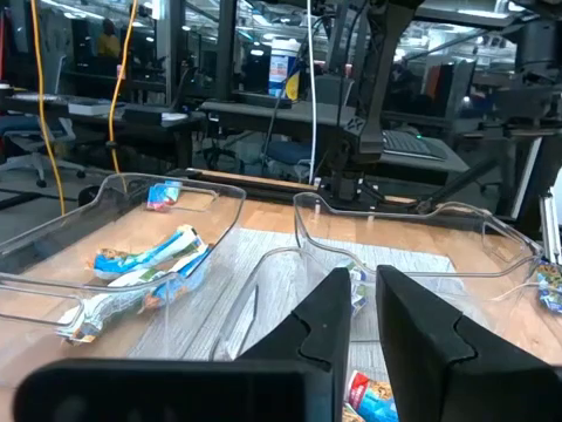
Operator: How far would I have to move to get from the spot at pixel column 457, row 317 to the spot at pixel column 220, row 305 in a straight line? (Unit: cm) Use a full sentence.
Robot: The real-world distance between the spot at pixel column 457, row 317 and the spot at pixel column 220, row 305 is approximately 37.7 centimetres.
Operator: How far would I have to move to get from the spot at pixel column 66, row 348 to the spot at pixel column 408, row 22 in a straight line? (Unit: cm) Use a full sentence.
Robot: The real-world distance between the spot at pixel column 66, row 348 and the spot at pixel column 408, row 22 is approximately 65.1 centimetres.
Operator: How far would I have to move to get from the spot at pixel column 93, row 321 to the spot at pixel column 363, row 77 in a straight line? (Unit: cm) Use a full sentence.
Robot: The real-world distance between the spot at pixel column 93, row 321 and the spot at pixel column 363, row 77 is approximately 55.7 centimetres.
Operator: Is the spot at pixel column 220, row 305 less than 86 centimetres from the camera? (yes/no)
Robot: Yes.
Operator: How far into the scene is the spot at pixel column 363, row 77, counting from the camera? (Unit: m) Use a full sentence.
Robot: The camera is separated from the spot at pixel column 363, row 77 by 0.665 metres.
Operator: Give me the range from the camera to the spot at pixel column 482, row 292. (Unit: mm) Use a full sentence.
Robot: In this image, the depth of the spot at pixel column 482, row 292 is roughly 488 millimetres.
